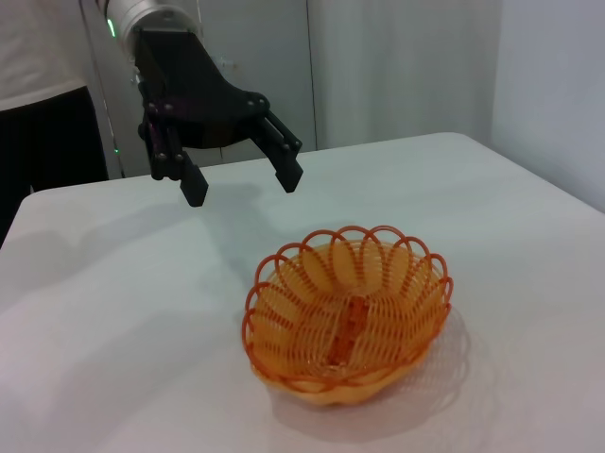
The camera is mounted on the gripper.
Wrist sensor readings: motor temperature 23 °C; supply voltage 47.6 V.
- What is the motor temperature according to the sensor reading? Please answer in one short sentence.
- The motor temperature is 23 °C.
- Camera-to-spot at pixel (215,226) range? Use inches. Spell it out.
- Twenty-three inches
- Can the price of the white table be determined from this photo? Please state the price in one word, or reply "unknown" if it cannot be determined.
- Unknown
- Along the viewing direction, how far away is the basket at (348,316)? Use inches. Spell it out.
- Seventeen inches
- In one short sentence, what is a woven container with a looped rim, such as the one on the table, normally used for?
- It is normally used for holding or serving items such as fruit or bread.
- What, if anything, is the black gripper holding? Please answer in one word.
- Nothing
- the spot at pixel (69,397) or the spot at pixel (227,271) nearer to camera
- The spot at pixel (69,397)
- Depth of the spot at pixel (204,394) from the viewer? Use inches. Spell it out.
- Fifteen inches
